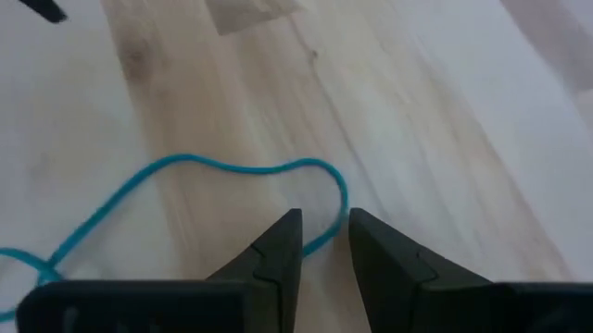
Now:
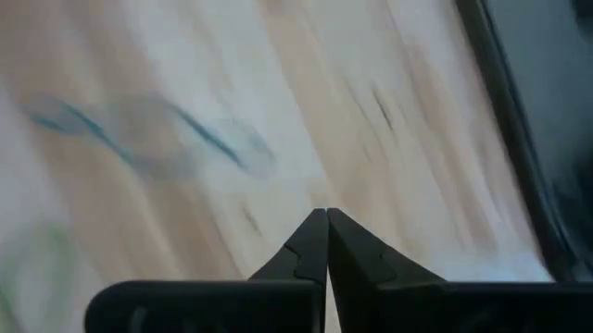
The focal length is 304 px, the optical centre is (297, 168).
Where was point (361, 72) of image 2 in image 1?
out of view
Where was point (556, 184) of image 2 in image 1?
out of view
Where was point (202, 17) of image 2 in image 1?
[470, 116]
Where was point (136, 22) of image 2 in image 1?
[369, 141]
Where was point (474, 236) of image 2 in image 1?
out of view
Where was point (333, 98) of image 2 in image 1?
out of view
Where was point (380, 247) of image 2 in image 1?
on the gripper
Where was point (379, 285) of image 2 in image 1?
on the gripper
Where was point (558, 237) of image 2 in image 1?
out of view
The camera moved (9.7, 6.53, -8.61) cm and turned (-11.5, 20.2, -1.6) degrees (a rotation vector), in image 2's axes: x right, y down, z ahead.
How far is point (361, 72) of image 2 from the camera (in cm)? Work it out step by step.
Match in image 1: out of view, so can't triangulate
Depth ≈ 27.4 cm
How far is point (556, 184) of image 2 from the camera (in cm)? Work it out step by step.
Match in image 1: out of view, so can't triangulate
Depth ≈ 34.3 cm
